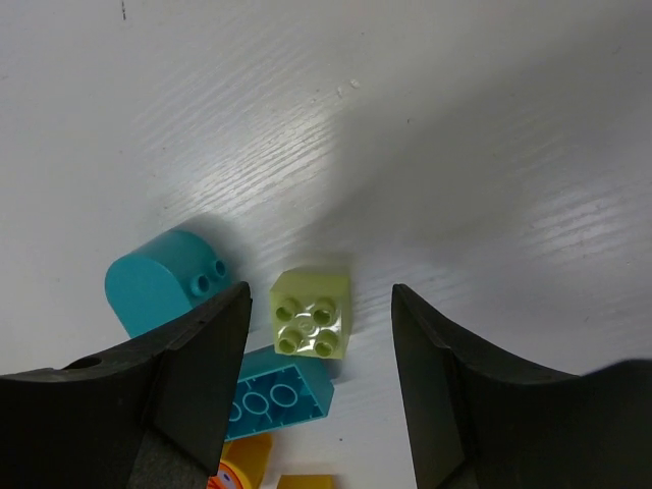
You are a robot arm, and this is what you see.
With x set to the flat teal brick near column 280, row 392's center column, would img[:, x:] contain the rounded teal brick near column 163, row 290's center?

No

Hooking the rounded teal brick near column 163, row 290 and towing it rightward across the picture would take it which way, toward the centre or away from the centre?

Toward the centre

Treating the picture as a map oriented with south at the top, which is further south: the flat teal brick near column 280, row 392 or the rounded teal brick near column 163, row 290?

The rounded teal brick

